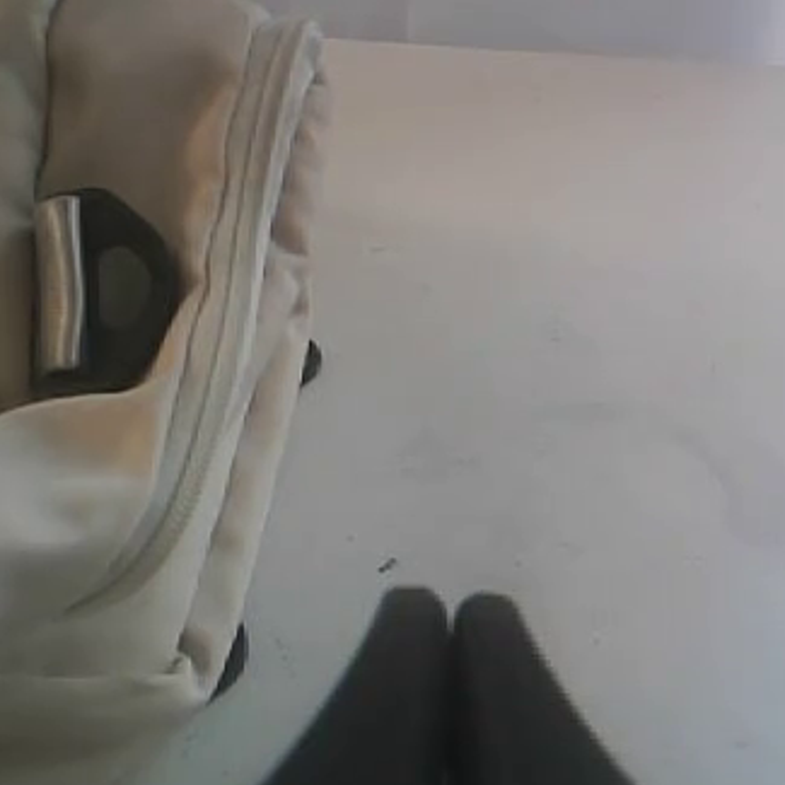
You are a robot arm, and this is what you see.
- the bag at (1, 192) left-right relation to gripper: left
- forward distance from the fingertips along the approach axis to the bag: 15.1cm
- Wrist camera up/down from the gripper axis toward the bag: up
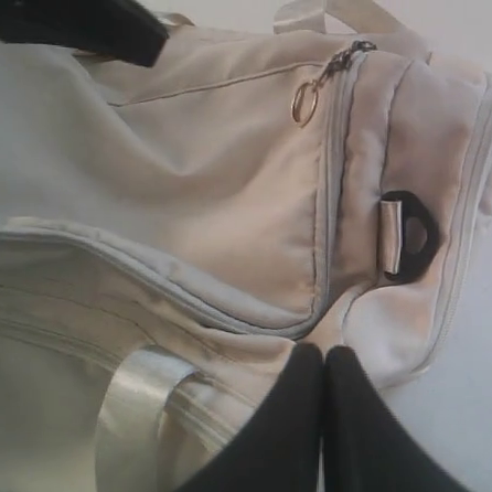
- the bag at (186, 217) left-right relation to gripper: left
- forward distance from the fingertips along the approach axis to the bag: 21.1cm
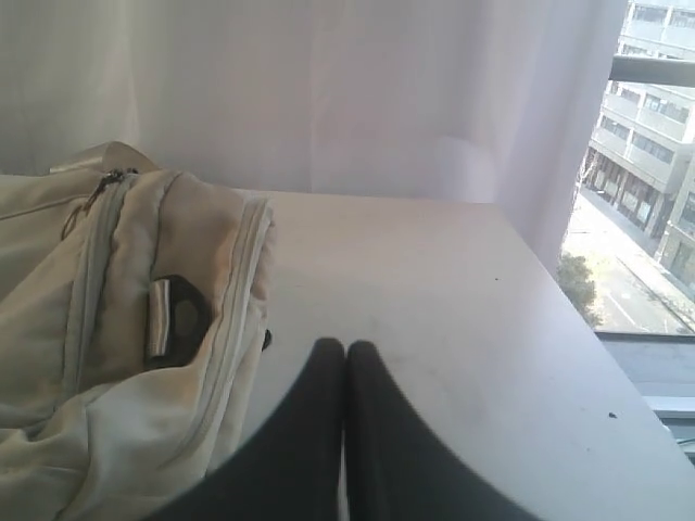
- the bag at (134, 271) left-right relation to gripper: left
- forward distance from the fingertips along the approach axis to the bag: 14.7cm
